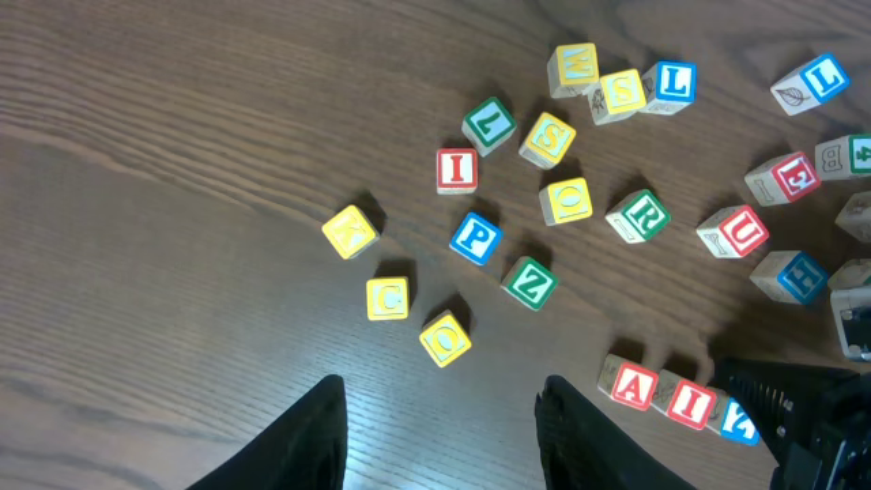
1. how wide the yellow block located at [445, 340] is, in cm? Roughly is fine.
~3 centimeters
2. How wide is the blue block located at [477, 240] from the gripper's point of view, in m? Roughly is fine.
~0.03 meters
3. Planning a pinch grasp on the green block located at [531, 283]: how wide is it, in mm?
~35 millimeters
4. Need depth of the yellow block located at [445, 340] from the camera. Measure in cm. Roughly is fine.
~33 centimeters
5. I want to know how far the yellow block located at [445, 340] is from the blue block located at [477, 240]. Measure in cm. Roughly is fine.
~8 centimeters
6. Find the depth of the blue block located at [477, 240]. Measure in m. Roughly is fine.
~0.33 meters
